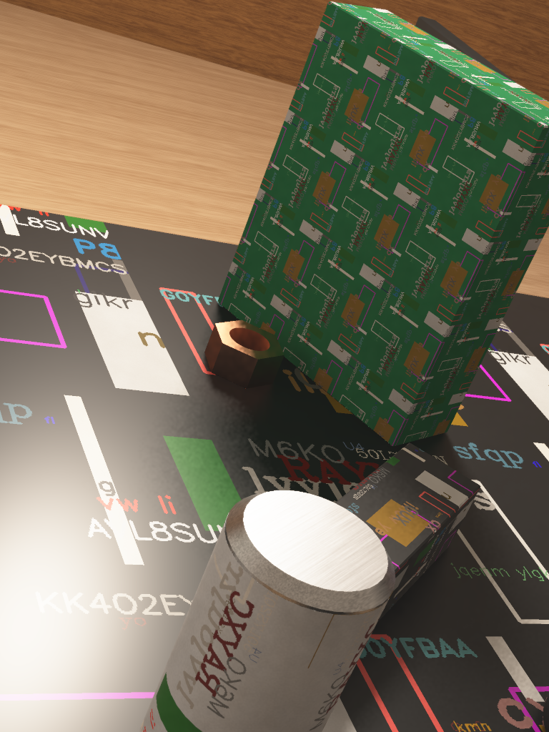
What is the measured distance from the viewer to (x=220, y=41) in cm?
361.5

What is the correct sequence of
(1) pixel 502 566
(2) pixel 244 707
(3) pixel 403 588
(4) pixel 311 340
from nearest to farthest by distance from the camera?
(2) pixel 244 707, (3) pixel 403 588, (1) pixel 502 566, (4) pixel 311 340

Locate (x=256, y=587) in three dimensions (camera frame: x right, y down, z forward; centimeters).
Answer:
(-0.5, 6.1, 34.3)

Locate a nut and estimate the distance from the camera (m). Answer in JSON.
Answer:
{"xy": [244, 354], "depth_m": 0.701}

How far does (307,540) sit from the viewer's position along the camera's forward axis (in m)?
0.359

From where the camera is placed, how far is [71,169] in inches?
100.95

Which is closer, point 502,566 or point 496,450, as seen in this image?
point 502,566

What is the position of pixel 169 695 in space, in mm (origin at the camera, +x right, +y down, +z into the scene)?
(-32, 100, 376)

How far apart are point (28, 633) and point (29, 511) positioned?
77 millimetres

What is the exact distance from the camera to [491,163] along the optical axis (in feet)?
2.110

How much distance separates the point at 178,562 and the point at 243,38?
3.246 meters

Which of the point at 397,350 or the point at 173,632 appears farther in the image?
the point at 397,350

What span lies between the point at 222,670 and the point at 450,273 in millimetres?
358

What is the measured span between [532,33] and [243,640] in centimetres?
370.4

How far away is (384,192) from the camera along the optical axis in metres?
0.692

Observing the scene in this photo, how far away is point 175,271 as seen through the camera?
2.665ft

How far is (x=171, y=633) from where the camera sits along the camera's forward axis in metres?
0.509

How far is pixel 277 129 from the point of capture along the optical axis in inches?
129.82
